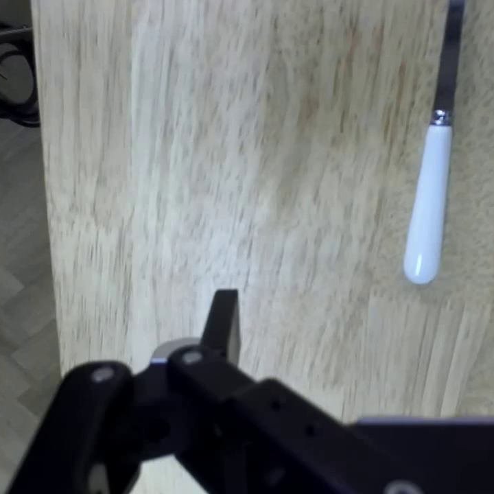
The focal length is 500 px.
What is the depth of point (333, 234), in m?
0.201
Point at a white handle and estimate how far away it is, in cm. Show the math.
Position in the image: (428, 210)
Edges: (418, 283), (441, 125)
Span in pixels = √((441 − 418)² + (283 − 125)²) = 160 px
Actual span ≈ 6.0 cm
Distance from the camera = focal length × actual span / span in pixels = 500 × 6.0 / 160 = 18.8 cm
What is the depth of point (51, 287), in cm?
108.2
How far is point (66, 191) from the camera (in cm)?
20.7
